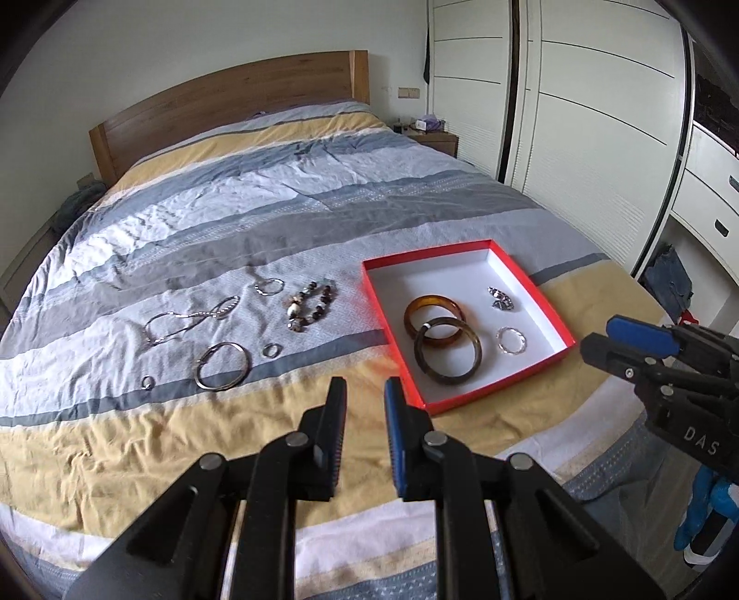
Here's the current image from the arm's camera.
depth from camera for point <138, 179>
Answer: 0.949 m
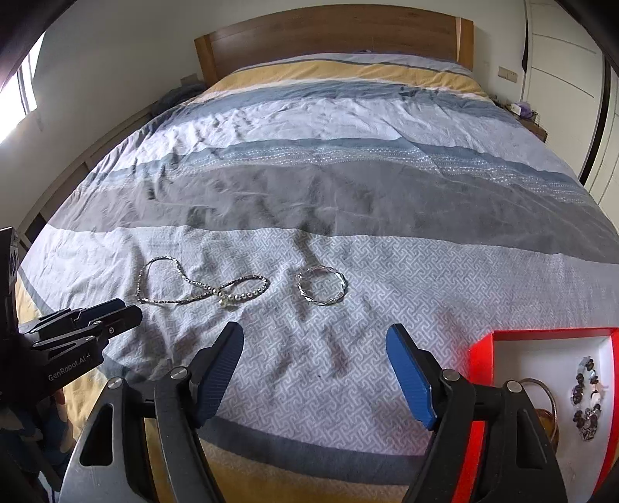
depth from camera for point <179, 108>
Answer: 0.931 m
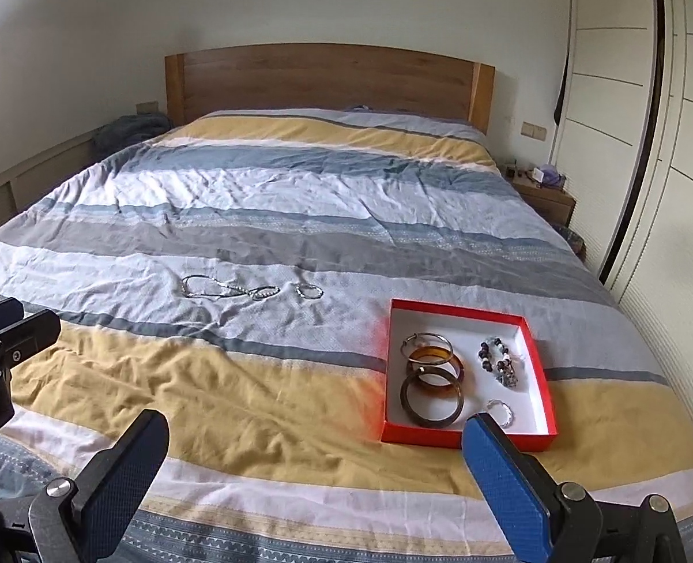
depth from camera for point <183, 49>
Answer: 1.626 m
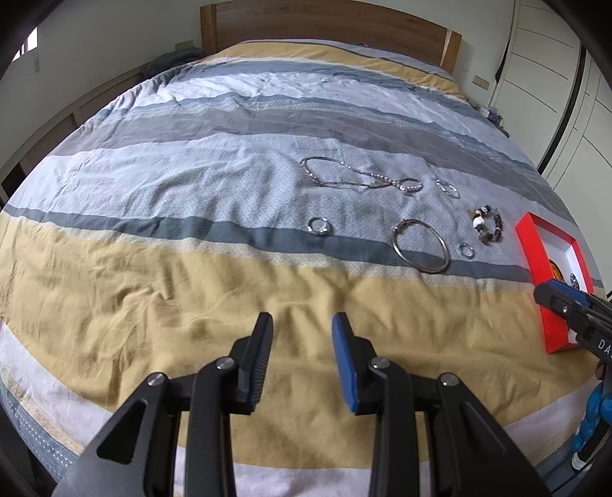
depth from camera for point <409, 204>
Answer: 0.254 m
